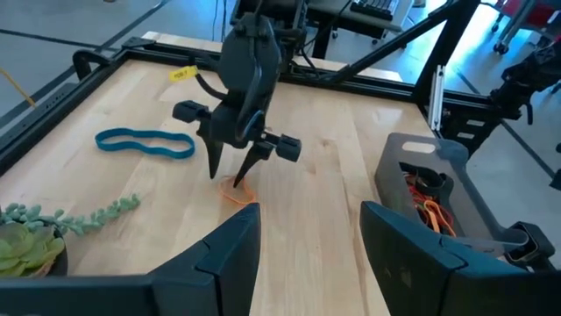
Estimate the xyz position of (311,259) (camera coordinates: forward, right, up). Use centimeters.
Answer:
(36.4, 3.7, -12.6)

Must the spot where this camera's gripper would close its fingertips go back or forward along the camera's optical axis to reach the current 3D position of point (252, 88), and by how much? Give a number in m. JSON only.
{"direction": "forward", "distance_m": 0.182}

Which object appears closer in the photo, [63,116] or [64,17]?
[63,116]

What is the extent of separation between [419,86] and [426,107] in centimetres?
5.6

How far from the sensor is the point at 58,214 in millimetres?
307

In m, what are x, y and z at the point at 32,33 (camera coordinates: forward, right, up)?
(2.512, -2.230, 1.134)

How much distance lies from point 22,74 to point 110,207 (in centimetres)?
247.3

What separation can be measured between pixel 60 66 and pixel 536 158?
377.5 centimetres

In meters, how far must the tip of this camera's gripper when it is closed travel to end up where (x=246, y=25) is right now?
0.225

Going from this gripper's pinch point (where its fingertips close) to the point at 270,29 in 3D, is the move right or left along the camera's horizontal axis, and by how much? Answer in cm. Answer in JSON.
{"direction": "left", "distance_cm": 2.2}

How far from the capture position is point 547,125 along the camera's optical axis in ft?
8.588

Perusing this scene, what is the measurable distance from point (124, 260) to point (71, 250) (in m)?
0.063

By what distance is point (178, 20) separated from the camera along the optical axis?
324.1cm

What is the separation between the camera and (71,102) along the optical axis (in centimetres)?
50.4

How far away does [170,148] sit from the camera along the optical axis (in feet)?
1.551

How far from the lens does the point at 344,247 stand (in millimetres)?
385

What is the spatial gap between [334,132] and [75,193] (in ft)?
1.455

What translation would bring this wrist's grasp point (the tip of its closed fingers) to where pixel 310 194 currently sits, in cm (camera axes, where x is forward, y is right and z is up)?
(33.6, 3.4, -3.3)

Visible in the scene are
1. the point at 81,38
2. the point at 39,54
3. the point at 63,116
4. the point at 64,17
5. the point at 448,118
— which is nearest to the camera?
the point at 63,116

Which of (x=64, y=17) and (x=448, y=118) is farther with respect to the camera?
(x=64, y=17)

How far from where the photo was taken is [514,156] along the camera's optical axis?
2152 millimetres

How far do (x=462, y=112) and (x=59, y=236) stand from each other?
0.851 m

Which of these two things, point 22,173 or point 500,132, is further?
point 500,132

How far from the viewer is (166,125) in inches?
20.29

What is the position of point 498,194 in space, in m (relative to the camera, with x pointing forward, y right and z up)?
(1.787, 1.370, -0.212)

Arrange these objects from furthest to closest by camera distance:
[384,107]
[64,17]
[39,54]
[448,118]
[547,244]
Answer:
[64,17]
[39,54]
[448,118]
[384,107]
[547,244]

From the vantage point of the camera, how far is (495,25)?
4.365 m
